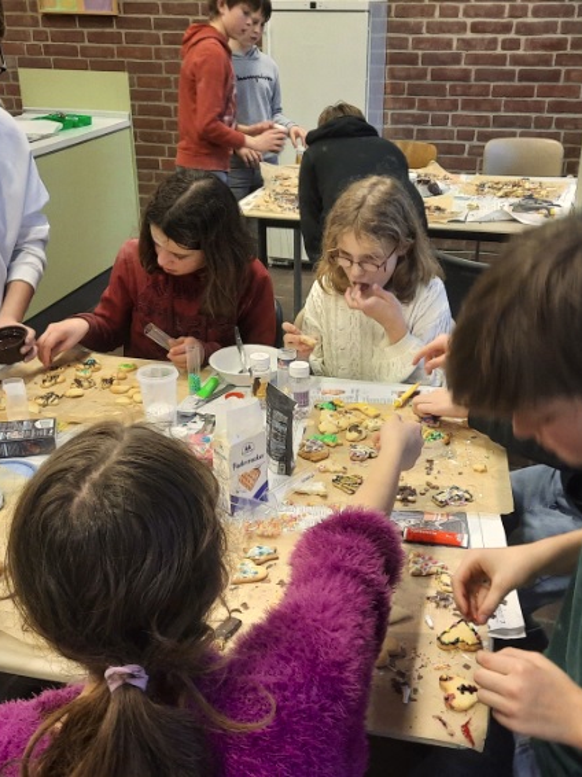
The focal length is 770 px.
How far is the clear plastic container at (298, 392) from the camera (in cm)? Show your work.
Edge pixels: (299, 360), (301, 417)
True span ≈ 14.5 cm
Span in the image = sqrt((301 - 299)^2 + (417 - 360)^2) = 57 px
Distance from the camera = focal length * true span / span in the image = 770 * 14.5 / 57 = 195.9 cm
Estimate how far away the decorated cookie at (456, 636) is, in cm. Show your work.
Edge pixels: (436, 639), (481, 639)
True span ≈ 7.3 cm
Span in the image = 481 - 436 = 45 px
Distance from the camera = focal length * true span / span in the image = 770 * 7.3 / 45 = 124.9 cm
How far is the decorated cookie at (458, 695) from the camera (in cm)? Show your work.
Edge pixels: (440, 689), (476, 689)
True span ≈ 5.5 cm
Span in the image = 476 - 440 = 36 px
Distance from the camera = focal length * true span / span in the image = 770 * 5.5 / 36 = 117.6 cm
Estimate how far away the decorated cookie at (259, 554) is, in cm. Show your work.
Edge pixels: (244, 554), (278, 555)
True span ≈ 6.5 cm
Span in the image = sqrt((278 - 244)^2 + (555 - 554)^2) = 34 px
Distance from the camera = focal length * true span / span in the image = 770 * 6.5 / 34 = 147.2 cm
